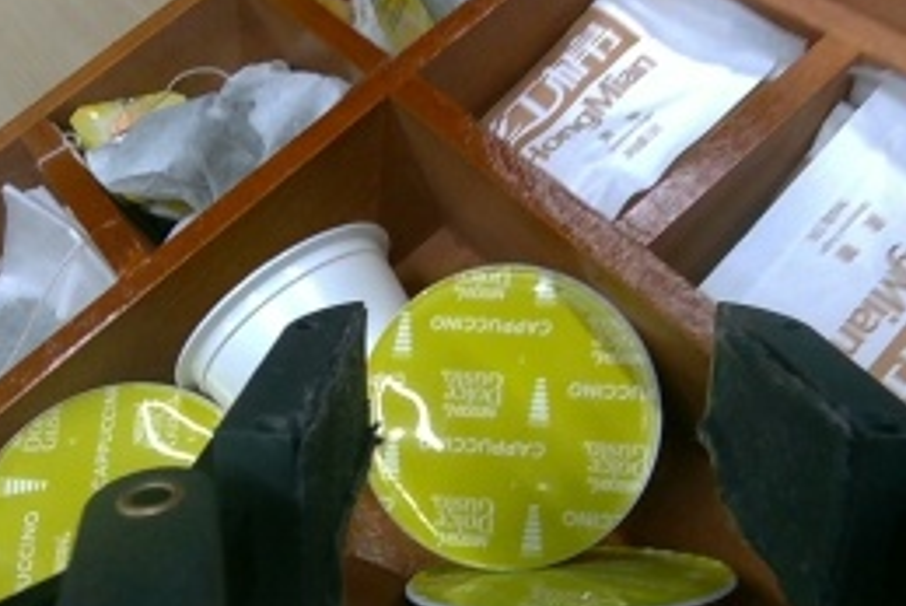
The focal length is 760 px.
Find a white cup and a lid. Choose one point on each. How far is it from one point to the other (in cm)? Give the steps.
White cup: at (334, 271), depth ≈ 14.4 cm
Lid: at (515, 394), depth ≈ 13.0 cm
Gap across the image ≈ 4.0 cm
Depth gap = 14.4 − 13.0 = 1.4 cm
Distance = √(gap across the image² + depth gap²) = √(4.0² + 1.4²) = 4.2 cm
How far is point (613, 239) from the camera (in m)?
0.128
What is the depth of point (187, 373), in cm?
15.1
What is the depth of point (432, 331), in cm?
13.8
